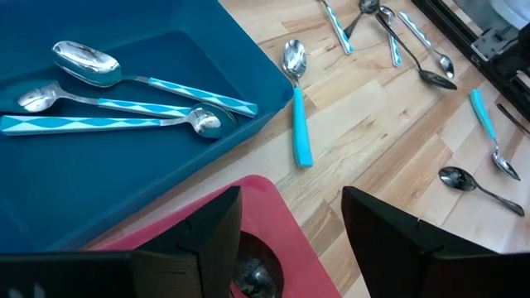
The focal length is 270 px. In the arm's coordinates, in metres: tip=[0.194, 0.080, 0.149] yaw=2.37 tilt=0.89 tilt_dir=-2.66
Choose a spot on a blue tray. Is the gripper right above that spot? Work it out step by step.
Blue tray: at (81, 179)
Spot straight below the gripper: (215, 249)
Error right in the image ≈ -0.122 m
Error up in the image ≈ 0.050 m
Image right, in the arm's axes = (cos(yaw), sin(yaw)) = (cos(2.37), sin(2.37)) = (-0.717, 0.697)
Image up, in the arm's axes = (-sin(yaw), cos(yaw)) = (-0.697, -0.717)
Move = error right × image right + error up × image up = -0.122 × (-0.717, 0.697) + 0.050 × (-0.697, -0.717) = (0.053, -0.121) m
Target = tip + move = (0.194, 0.080) + (0.053, -0.121) = (0.247, -0.041) m
Distance to move = √(0.053² + (-0.121)²) = 0.132 m
Lined up (within 0.02 m)? 0.132 ≥ 0.02, so no
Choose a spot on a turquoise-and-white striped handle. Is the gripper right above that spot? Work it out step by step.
Turquoise-and-white striped handle: at (240, 107)
Spot straight below the gripper: (215, 249)
Error right in the image ≈ 0.011 m
Error up in the image ≈ 0.152 m
Image right, in the arm's axes = (cos(yaw), sin(yaw)) = (cos(2.37), sin(2.37)) = (-0.717, 0.697)
Image up, in the arm's axes = (-sin(yaw), cos(yaw)) = (-0.697, -0.717)
Move = error right × image right + error up × image up = 0.011 × (-0.717, 0.697) + 0.152 × (-0.697, -0.717) = (-0.114, -0.101) m
Target = tip + move = (0.194, 0.080) + (-0.114, -0.101) = (0.080, -0.021) m
Distance to move = √((-0.114)² + (-0.101)²) = 0.152 m
Lined up (within 0.02 m)? 0.152 ≥ 0.02, so no
